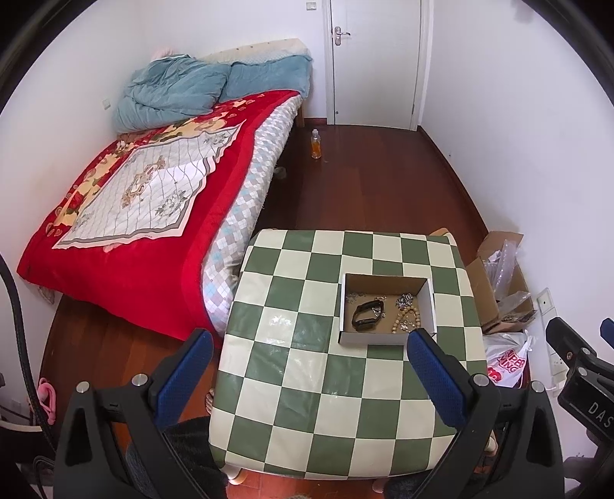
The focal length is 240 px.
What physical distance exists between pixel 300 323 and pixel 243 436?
0.850ft

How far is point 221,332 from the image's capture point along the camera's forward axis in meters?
0.572

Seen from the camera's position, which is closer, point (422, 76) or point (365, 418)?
point (365, 418)

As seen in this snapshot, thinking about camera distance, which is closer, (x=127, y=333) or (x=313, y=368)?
(x=313, y=368)

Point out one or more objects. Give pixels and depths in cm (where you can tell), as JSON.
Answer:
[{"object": "small open cardboard box", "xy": [385, 339], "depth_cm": 38.8}, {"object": "black watch", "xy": [367, 311], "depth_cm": 46.7}, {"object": "green-and-cream checkered table", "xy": [307, 403], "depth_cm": 35.9}, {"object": "wooden bead bracelet", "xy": [407, 320]}, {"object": "red blanket", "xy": [145, 215], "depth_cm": 65.9}, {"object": "bottle", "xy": [315, 144], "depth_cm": 161.4}]

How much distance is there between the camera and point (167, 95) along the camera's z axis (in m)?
1.289

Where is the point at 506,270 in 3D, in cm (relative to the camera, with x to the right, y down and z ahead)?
(89.3, 8.2, 77.5)

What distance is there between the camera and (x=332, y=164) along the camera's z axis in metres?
1.632

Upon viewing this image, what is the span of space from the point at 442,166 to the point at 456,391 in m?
2.020

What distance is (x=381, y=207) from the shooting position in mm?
1318

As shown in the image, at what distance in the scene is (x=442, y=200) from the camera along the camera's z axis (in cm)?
135.6

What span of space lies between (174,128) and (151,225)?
1.148 m

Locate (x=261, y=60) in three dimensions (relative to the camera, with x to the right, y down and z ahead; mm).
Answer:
(-389, -1644, 1536)

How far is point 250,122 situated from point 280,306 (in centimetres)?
97.4

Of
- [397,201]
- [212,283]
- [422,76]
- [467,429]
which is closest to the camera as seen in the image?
[467,429]

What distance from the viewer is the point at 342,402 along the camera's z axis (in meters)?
0.356

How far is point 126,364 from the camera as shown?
0.771 metres

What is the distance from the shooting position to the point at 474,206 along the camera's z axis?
119.9 centimetres
